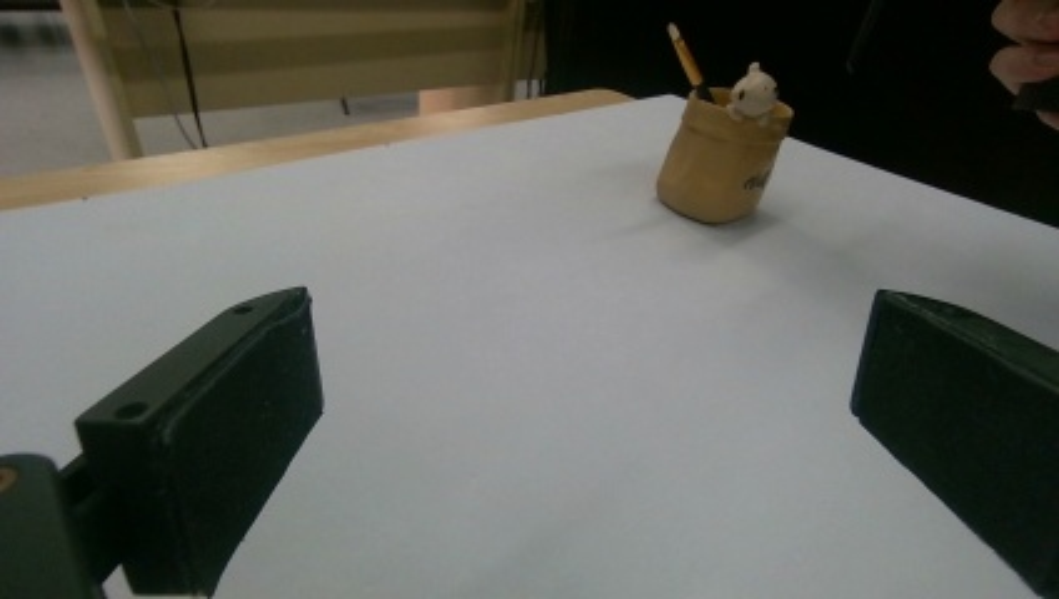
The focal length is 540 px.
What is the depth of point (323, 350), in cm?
23.8
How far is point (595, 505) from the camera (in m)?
0.192
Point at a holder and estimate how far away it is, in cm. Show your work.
Position in the image: (723, 158)
Edges: (675, 136), (768, 173)
Size in the image = √((768 - 675)² + (173 - 136)²) = 100 px
True size ≈ 6.9 cm
Depth = focal length · true size / size in the image = 540 · 6.9 / 100 = 37.3 cm
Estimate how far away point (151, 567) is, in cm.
6.0
